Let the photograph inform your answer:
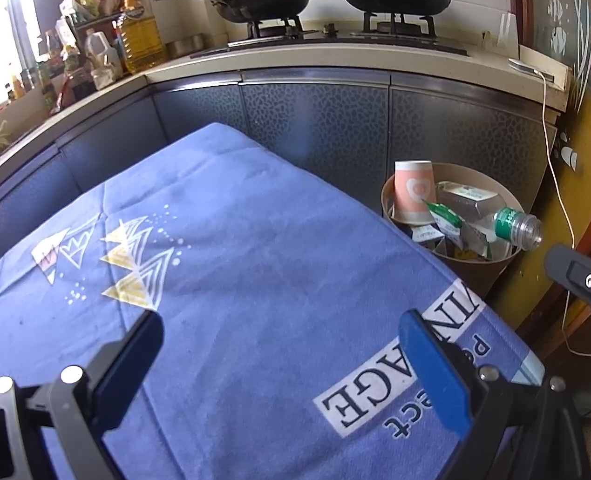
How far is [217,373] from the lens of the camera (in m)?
0.193

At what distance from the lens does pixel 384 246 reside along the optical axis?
0.247 metres

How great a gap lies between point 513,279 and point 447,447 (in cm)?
62.2

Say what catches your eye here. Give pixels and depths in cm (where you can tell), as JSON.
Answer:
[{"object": "kitchen counter", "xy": [346, 58], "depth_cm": 48.3}, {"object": "brown trash bin", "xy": [485, 268], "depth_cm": 26.3}, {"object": "pink paper cup", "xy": [414, 193], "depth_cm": 35.6}, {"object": "blue tablecloth", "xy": [228, 278], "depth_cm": 24.8}, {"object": "clear plastic bottle", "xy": [513, 224]}]

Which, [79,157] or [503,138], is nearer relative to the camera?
[503,138]

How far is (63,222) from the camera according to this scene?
345 mm

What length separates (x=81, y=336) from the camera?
21.6 centimetres

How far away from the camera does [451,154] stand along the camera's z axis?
524 mm

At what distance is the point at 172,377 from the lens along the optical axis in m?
0.191

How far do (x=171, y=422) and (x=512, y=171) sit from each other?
685 mm

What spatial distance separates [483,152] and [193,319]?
59.5 cm

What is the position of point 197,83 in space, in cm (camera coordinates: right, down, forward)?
(-27.7, -45.1, 70.3)

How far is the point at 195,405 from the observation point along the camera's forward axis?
6.93 inches

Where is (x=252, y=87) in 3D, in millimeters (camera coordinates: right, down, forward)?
(-104, -382, 640)

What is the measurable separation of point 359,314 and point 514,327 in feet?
1.692

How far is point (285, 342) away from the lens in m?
0.208

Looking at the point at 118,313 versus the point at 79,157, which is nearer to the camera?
the point at 118,313
